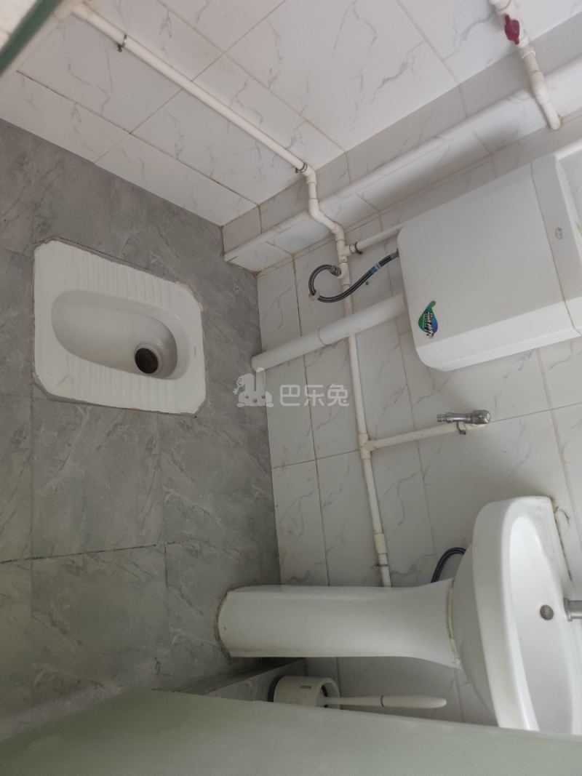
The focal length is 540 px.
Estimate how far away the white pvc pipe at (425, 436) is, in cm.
124.4
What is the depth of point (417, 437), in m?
1.232
